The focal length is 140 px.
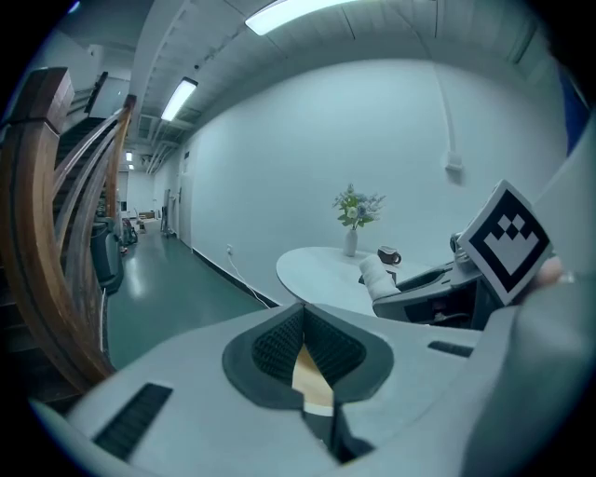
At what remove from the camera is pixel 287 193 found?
98.8cm

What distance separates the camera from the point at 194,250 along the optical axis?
6.502 feet

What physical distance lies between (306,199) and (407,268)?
70.2cm

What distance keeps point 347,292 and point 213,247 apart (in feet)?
5.780

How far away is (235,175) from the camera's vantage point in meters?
1.281

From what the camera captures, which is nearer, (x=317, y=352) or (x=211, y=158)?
(x=317, y=352)

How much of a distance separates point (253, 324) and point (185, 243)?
9.928 ft

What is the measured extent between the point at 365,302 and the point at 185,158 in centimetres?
342.2

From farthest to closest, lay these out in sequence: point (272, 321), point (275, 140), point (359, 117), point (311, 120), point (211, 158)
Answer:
point (211, 158)
point (275, 140)
point (311, 120)
point (359, 117)
point (272, 321)

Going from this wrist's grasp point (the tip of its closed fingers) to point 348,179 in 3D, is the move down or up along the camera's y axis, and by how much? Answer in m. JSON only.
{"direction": "up", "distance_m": 0.391}

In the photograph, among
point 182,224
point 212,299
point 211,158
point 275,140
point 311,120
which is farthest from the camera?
point 182,224

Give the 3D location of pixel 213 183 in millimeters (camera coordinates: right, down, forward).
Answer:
(-1068, -659, 1510)

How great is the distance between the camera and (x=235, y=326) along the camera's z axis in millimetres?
70

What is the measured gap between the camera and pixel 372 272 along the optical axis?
0.179 m

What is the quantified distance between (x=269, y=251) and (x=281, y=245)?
138 mm

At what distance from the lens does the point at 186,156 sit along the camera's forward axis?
205.6 centimetres

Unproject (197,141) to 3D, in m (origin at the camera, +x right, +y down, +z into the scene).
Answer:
(-1.729, -1.610, 1.783)

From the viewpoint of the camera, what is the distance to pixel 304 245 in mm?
958

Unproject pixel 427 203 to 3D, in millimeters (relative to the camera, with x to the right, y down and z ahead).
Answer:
(665, -173, 577)

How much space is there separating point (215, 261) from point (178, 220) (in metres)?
1.777

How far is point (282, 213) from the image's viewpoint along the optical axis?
3.364 ft

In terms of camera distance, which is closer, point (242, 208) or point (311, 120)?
point (311, 120)

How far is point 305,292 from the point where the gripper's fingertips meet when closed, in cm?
23.6

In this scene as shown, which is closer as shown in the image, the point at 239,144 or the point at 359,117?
the point at 359,117

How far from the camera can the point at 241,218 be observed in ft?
4.159

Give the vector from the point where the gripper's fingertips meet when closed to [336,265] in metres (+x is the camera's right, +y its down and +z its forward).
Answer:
(0.130, 0.056, 0.413)

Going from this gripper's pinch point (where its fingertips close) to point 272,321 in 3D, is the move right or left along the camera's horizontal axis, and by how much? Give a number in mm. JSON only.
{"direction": "left", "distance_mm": 25}
